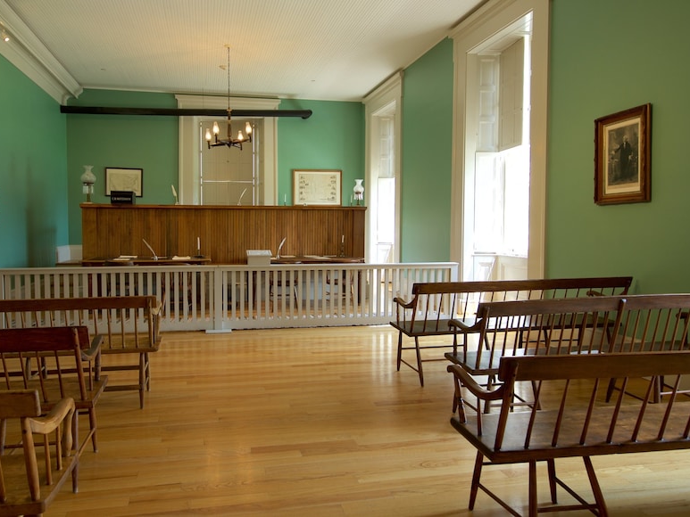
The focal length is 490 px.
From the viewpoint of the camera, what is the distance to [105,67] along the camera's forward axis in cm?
840

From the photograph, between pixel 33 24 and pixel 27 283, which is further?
pixel 33 24

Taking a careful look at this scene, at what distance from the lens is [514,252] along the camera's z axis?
6.90 m

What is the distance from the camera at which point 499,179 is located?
7.20 m

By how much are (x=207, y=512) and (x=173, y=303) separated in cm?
491

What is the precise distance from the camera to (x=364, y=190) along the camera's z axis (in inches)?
423

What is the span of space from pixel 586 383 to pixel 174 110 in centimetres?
872

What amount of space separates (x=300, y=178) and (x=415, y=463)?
28.5ft

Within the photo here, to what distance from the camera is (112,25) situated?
6637 millimetres

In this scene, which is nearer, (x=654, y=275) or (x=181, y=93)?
(x=654, y=275)

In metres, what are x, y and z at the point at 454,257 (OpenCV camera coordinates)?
(1.56, -0.02, 7.27)

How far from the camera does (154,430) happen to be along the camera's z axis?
115 inches

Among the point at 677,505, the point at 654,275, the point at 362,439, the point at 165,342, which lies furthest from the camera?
the point at 165,342

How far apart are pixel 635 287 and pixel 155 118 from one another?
8.99m

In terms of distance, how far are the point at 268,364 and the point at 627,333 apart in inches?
124

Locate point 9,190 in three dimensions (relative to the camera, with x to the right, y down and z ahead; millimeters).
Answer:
(-4836, -983, 6700)

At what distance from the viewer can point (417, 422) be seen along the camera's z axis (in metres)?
3.16

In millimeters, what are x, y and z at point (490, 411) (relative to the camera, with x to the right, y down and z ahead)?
(991, 1056, 3503)

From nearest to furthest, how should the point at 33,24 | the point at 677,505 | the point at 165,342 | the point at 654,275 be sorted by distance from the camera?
the point at 677,505 < the point at 654,275 < the point at 165,342 < the point at 33,24

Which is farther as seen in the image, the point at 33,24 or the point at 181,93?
the point at 181,93

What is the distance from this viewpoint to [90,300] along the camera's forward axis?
3087 mm

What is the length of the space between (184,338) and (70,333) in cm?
334

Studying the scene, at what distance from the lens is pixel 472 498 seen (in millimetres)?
2187
